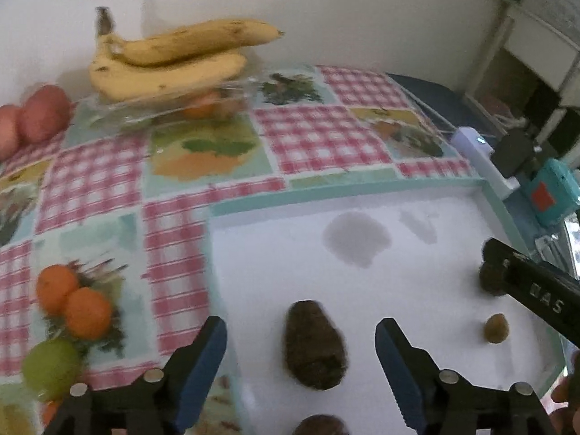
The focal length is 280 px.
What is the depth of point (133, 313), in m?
0.164
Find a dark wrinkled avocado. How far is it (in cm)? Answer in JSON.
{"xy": [314, 354], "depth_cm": 14.0}
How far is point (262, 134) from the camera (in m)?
0.262
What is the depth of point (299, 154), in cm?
25.0
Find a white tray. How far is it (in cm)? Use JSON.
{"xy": [269, 258], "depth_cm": 19.7}
